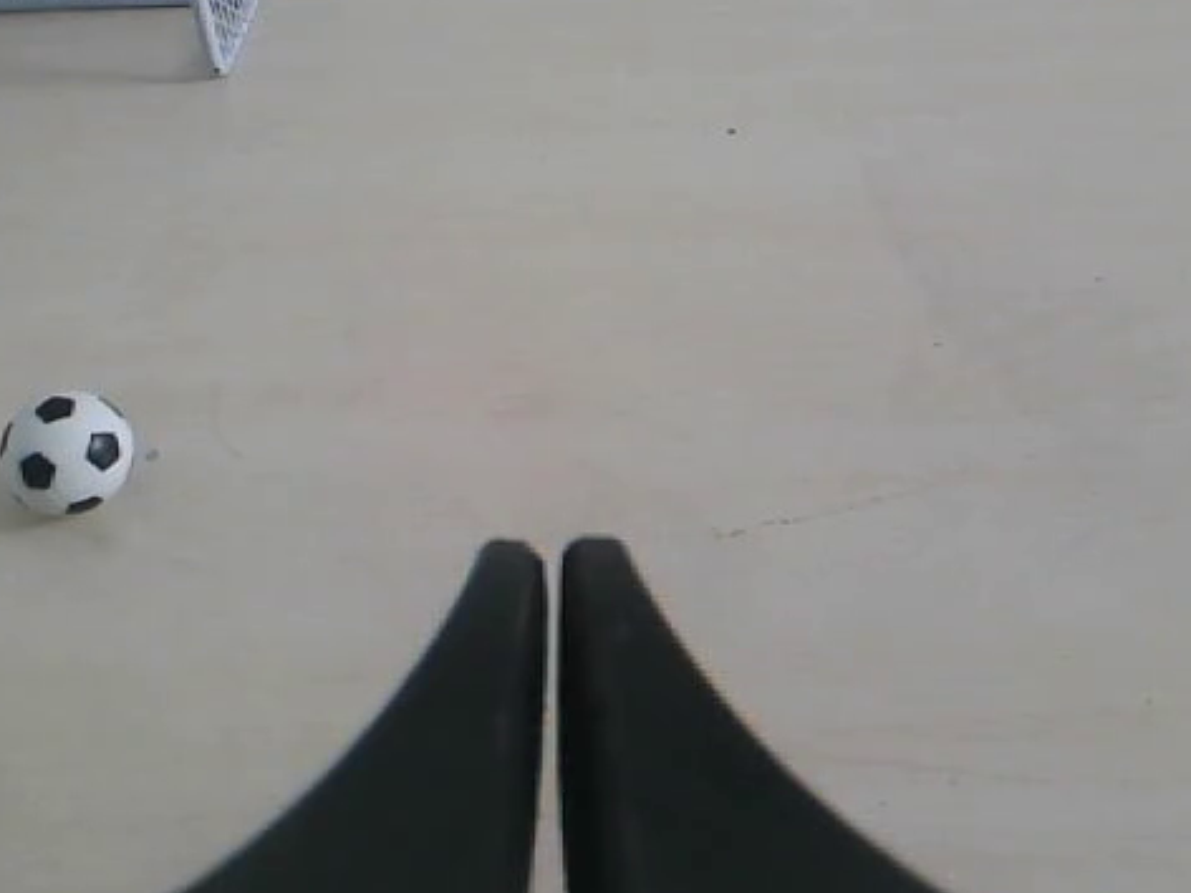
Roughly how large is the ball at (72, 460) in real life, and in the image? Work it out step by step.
Physical size ≈ 3.5 cm
Edge pixels: (43, 394), (93, 508)
Size in the image = sqrt((93 - 43)^2 + (508 - 394)^2) = 124 px
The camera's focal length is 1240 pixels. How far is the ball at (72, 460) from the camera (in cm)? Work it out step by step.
Distance from the camera = focal length * physical size / size in the image = 1240 * 3.5 / 124 = 35.0 cm
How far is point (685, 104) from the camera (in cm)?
54.0
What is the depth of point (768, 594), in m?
0.327
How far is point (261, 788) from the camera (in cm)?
29.1
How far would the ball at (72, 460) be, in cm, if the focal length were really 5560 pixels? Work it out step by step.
Distance from the camera = focal length * physical size / size in the image = 5560 * 3.5 / 124 = 156.9 cm
